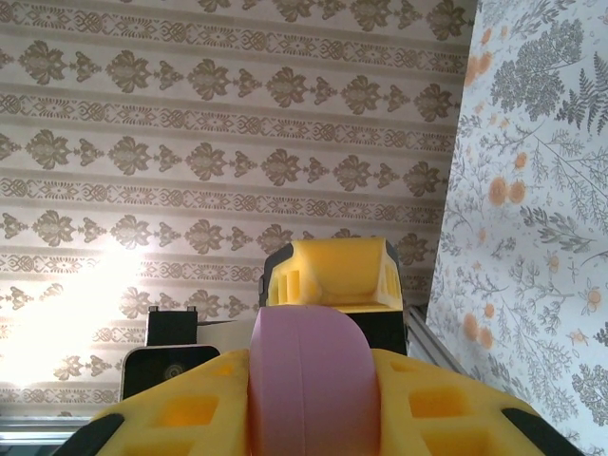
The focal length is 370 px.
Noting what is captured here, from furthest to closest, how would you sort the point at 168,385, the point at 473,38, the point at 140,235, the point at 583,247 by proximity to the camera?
the point at 140,235
the point at 473,38
the point at 583,247
the point at 168,385

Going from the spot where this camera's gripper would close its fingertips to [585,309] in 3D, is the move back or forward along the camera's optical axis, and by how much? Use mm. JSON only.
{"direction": "forward", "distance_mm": 260}

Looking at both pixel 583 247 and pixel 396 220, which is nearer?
pixel 583 247

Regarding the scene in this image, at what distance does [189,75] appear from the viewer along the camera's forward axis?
0.64 meters

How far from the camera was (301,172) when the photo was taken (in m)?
0.69

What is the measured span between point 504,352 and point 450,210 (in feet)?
0.82

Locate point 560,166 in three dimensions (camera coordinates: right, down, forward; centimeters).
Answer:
(27.2, -6.5, 39.3)

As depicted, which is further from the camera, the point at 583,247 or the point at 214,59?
the point at 214,59

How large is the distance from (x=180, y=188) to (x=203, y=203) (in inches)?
1.93

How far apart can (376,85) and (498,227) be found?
1.104 feet

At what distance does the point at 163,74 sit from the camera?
63.2 centimetres

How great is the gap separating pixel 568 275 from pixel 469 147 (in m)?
0.27

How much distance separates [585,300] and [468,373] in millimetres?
242

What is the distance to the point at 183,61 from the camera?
0.63 metres

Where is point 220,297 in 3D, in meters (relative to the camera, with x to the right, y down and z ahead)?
(-0.170, 0.139, 0.736)

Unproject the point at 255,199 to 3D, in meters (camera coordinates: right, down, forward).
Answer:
(-0.097, -0.052, 0.698)

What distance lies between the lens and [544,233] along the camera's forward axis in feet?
1.35

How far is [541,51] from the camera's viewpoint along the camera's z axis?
433 millimetres

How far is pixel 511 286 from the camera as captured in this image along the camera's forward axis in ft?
1.52

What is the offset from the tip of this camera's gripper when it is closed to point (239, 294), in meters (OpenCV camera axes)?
(-0.134, 0.096, 0.644)

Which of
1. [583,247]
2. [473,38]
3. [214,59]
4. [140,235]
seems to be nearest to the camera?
[583,247]

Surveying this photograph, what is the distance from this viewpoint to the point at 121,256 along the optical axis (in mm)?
699

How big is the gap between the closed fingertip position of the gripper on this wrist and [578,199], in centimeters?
39.3

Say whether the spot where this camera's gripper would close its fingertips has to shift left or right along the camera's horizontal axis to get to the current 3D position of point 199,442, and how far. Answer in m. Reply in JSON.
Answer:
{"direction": "left", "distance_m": 0.018}

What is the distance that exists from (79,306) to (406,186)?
67.5cm

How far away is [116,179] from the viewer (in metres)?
0.67
